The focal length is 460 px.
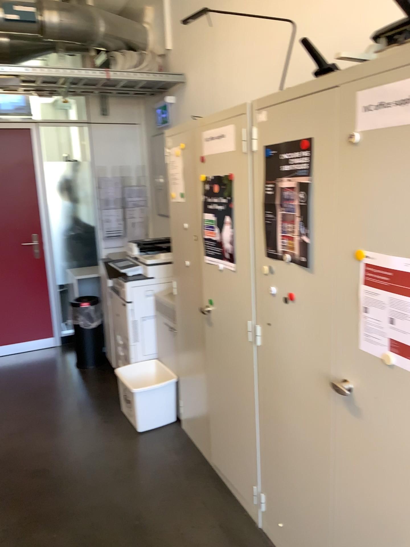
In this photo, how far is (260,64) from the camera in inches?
103

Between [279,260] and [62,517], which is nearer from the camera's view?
[279,260]

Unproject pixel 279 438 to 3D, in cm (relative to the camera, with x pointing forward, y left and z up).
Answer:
(189, -31, -71)

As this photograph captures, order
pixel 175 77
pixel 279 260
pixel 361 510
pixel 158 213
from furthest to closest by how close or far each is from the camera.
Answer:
1. pixel 158 213
2. pixel 175 77
3. pixel 279 260
4. pixel 361 510

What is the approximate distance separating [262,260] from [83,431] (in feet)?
6.19

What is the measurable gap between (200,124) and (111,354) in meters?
2.49

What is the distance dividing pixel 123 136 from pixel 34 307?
191 cm

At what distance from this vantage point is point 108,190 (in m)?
4.53

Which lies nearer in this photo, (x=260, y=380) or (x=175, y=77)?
(x=260, y=380)

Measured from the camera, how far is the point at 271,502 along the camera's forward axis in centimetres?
204

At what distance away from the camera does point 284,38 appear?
2400mm

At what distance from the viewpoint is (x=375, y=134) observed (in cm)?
121

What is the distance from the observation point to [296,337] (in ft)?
5.54

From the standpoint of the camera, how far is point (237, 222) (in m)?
2.01

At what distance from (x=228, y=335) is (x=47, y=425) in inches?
64.6

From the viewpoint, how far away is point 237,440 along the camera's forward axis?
2.27 m

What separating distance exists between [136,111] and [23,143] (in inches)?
45.0

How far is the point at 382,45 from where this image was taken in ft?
4.31

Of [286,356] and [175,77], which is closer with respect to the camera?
[286,356]

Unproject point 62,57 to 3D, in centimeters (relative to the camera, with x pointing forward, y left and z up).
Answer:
(354, 110, 163)

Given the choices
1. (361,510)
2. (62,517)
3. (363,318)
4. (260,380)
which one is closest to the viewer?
(363,318)

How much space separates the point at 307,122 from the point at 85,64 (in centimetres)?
269

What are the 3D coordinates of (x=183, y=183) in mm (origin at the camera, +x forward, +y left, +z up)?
(2582, 116, 474)
